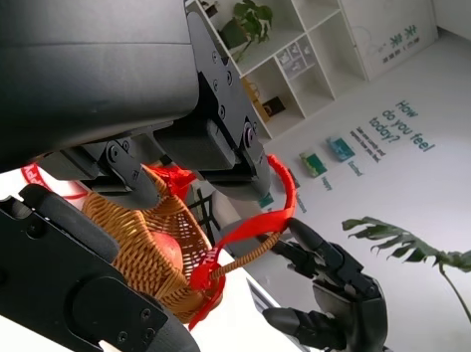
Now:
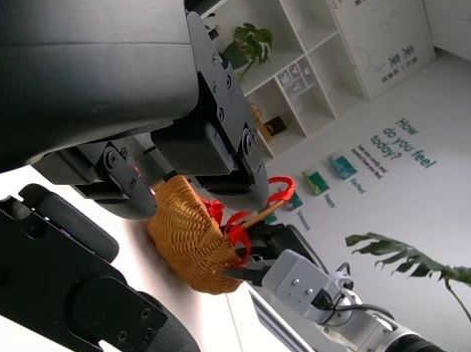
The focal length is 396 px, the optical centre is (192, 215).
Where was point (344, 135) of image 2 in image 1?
[342, 117]
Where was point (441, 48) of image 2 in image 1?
[444, 28]
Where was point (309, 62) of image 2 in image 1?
[309, 41]
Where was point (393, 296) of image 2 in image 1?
[387, 279]
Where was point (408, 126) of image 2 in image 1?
[408, 109]
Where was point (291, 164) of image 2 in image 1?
[288, 146]
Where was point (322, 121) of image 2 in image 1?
[321, 102]
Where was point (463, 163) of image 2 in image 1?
[461, 147]
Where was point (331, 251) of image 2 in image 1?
[329, 235]
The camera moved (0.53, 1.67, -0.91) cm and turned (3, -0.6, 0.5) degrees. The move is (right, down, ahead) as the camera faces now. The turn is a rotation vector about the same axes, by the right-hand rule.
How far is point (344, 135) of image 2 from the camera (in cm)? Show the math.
In image 1: (342, 117)
Lens distortion: small
Without the rotation = (342, 117) rotated by (-3, 0.6, -0.5) degrees = (344, 137)
Shift in y = 137 - 135 = 2 px, too small to triangulate
Depth by eye ≈ 369.5 cm
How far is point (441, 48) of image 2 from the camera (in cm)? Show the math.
In image 1: (444, 28)
Lens distortion: small
Without the rotation = (444, 28) rotated by (-3, 0.6, -0.5) degrees = (442, 49)
Shift in x = 442 - 441 = 1 px, too small to triangulate
Depth by eye ≈ 354.5 cm
